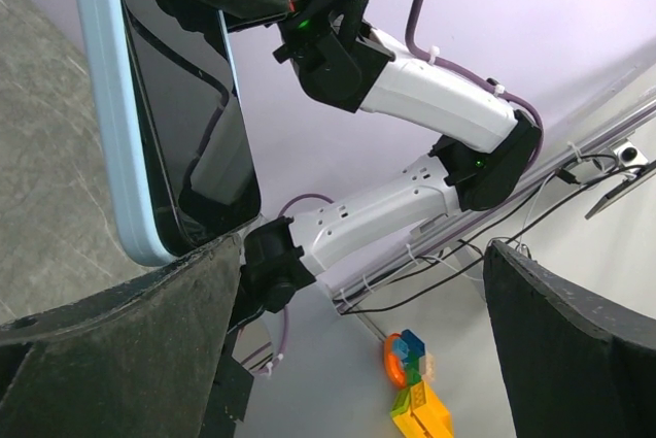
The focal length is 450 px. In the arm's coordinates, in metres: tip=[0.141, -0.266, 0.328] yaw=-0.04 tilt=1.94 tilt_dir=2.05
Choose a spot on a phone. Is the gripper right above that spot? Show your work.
Phone: at (175, 143)
Spot straight below the gripper: below the image
Gap right in the image ≈ -0.061 m
Gap up in the image ≈ -0.013 m, ignoring height (the point only appears above the landing spot because of the viewpoint)
Image right, in the arm's axes = (cos(yaw), sin(yaw)) = (cos(-0.04), sin(-0.04)) = (0.999, -0.040)
Image up, in the arm's axes = (-sin(yaw), cos(yaw)) = (0.040, 0.999)
Move = gap right × image right + gap up × image up = -0.061 × (0.999, -0.040) + (-0.013) × (0.040, 0.999) = (-0.061, -0.011) m
Goal = tip + move = (0.141, -0.266) + (-0.061, -0.011) = (0.080, -0.277) m
Distance to move = √((-0.061)² + (-0.011)²) = 0.062 m
Lined up (within 0.02 m)? 0.062 ≥ 0.02, so no
